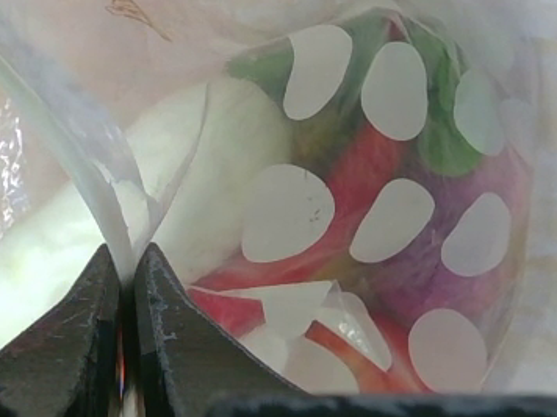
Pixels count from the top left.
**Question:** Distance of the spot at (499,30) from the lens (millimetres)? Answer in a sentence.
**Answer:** By my estimate, the spot at (499,30) is 308 millimetres from the camera.

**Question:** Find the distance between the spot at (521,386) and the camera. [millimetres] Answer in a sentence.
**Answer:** The photo places the spot at (521,386) at a depth of 306 millimetres.

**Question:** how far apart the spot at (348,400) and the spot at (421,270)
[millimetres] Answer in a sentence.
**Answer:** The actual distance between the spot at (348,400) and the spot at (421,270) is close to 183 millimetres.

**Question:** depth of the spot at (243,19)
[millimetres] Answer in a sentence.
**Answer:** From where the picture was taken, the spot at (243,19) is about 339 millimetres away.

